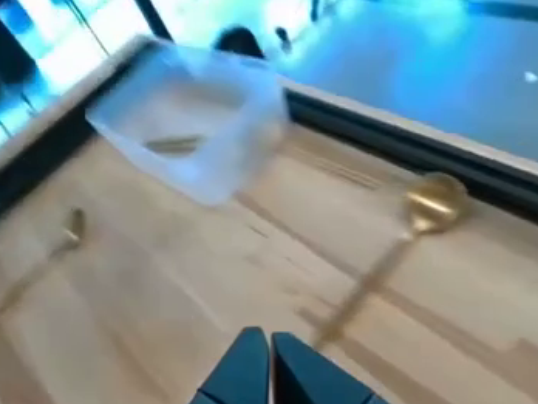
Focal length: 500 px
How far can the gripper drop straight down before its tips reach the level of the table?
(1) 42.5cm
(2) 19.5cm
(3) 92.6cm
(2) 19.5cm
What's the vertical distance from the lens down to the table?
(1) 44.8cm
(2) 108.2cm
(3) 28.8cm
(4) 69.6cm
(3) 28.8cm
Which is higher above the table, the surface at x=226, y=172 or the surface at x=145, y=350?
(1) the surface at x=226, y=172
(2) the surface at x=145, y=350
(1) the surface at x=226, y=172
